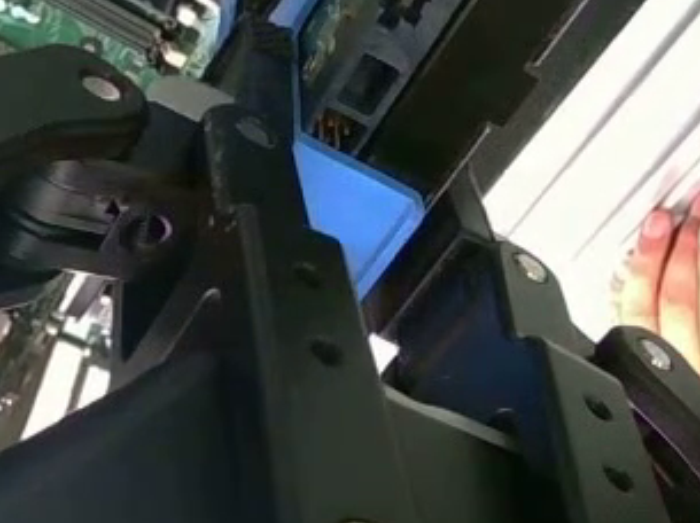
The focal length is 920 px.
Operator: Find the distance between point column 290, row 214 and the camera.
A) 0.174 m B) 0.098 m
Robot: B
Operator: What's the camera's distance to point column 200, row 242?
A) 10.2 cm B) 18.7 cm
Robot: A
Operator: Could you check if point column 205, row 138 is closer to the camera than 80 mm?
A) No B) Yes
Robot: A
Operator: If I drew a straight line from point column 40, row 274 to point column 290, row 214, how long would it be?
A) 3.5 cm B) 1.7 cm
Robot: A
